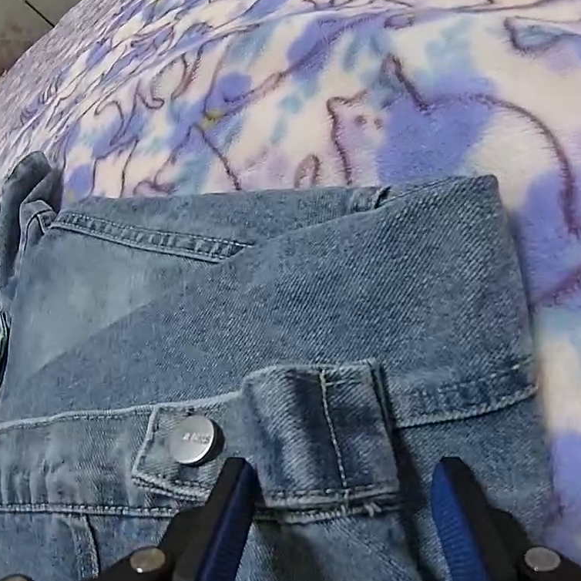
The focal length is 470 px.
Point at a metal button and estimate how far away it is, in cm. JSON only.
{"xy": [196, 436], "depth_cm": 13.6}
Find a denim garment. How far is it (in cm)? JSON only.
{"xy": [350, 332], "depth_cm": 12.3}
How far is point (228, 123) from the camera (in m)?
0.194
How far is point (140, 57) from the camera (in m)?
0.308
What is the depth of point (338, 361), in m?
0.123
